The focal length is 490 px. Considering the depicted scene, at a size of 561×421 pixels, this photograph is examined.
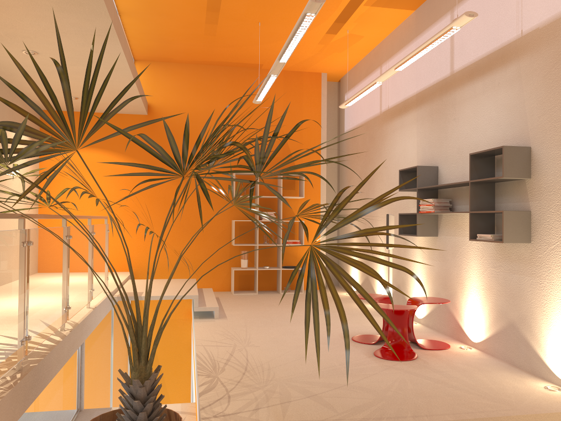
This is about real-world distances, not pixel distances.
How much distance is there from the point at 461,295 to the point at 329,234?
4344 millimetres

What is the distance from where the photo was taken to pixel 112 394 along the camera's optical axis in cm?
616

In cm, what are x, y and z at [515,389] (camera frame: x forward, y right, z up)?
(360, 173, -131)

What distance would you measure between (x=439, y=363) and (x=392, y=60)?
4.26 metres

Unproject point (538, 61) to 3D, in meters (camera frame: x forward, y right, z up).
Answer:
(3.94, 2.08, 1.20)

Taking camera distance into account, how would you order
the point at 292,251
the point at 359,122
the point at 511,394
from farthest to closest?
the point at 292,251
the point at 359,122
the point at 511,394

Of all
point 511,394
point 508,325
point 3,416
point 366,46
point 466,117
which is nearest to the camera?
point 3,416

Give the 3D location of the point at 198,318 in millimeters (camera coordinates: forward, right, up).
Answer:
(6035, -1007, -1334)

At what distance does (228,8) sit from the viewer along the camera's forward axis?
20.0 ft

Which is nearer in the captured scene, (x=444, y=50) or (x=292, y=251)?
(x=444, y=50)

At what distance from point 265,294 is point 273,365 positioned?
399cm

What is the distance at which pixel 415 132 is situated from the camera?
19.9 ft

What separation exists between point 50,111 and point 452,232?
4.18 metres

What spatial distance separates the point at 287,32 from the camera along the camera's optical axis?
22.5 ft

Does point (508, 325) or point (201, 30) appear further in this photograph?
point (201, 30)

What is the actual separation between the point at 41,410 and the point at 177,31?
5295 millimetres

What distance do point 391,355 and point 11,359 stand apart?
309 centimetres

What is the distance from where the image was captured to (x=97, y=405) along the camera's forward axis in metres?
5.18

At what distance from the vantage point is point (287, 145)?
8.59m

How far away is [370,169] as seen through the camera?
7538 millimetres

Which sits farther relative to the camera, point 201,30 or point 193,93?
point 193,93

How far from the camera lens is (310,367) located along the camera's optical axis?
4101 mm

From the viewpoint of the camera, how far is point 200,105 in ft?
27.3
